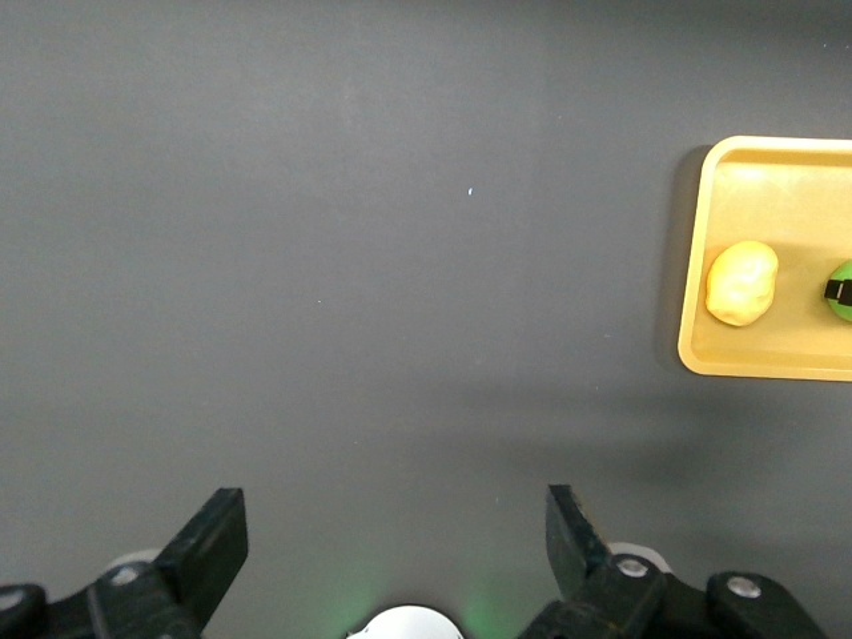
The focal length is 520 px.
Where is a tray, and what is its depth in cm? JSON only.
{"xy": [719, 360], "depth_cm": 59.8}
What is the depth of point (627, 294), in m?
0.604
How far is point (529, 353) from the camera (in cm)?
62.0
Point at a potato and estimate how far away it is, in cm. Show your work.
Pixel: (742, 282)
Endpoints: (733, 325), (747, 241)
Apparent span = sqrt((747 - 733)^2 + (325 - 241)^2) = 85 px
True span: about 9.3 cm
Distance from the camera = focal length * true span / apparent span = 520 * 9.3 / 85 = 56.9 cm
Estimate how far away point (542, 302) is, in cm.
60.9
